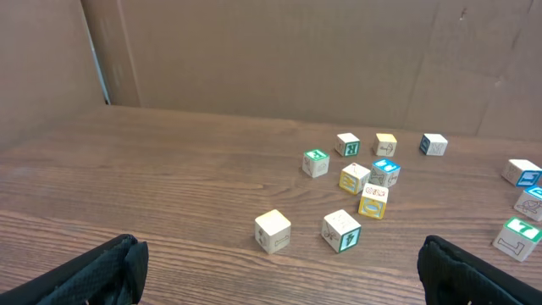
> Distance from camera: which is greater, the surface at (475,86) or the surface at (452,216)?
surface at (475,86)
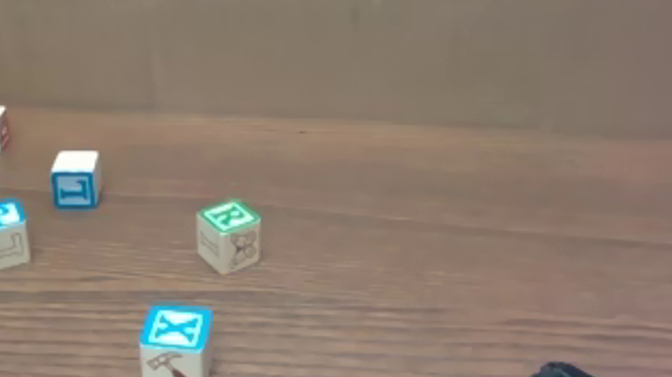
> Distance from camera: which is greater, the surface at (617,326) or the surface at (106,48)?
surface at (106,48)
